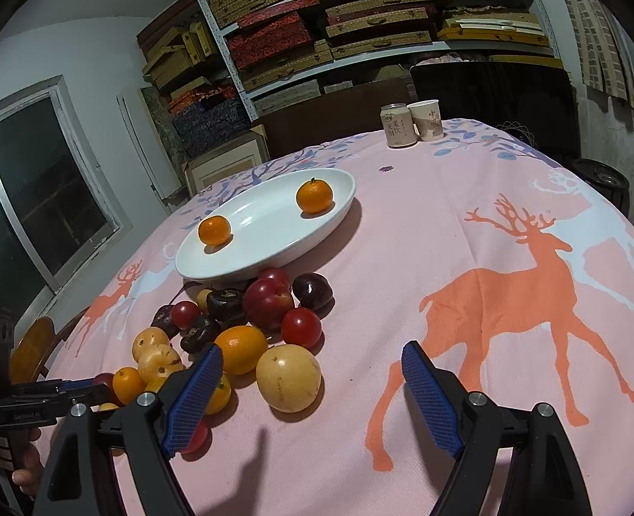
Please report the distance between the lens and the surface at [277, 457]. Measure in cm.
11.7 cm

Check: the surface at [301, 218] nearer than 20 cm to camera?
no

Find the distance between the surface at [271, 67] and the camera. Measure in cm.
116.5 cm

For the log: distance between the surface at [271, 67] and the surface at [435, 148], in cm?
120.7 cm

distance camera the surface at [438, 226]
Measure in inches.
9.4 in

